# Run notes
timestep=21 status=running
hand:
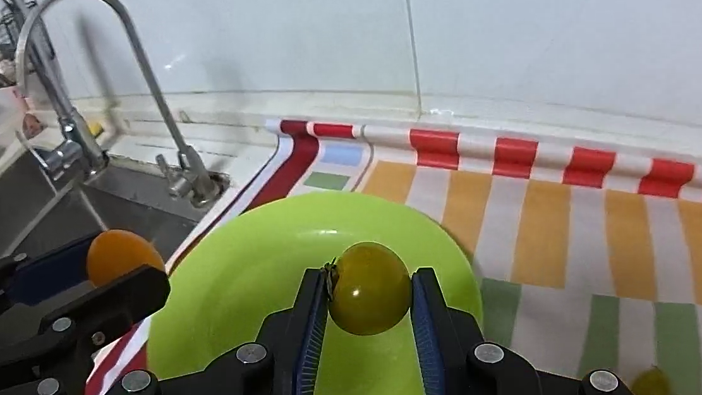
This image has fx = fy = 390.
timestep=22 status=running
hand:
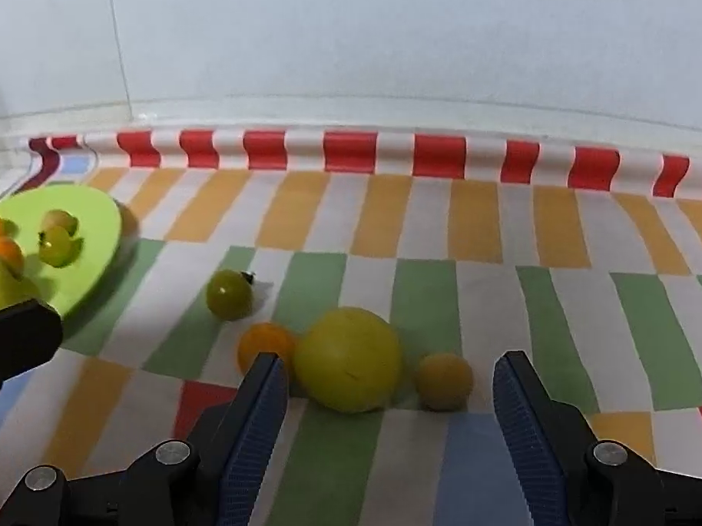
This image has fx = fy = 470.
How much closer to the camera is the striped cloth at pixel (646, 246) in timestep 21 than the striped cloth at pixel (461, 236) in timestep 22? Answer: 3.7 inches.
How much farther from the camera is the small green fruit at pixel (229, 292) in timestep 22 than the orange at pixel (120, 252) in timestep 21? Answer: 4.9 inches.
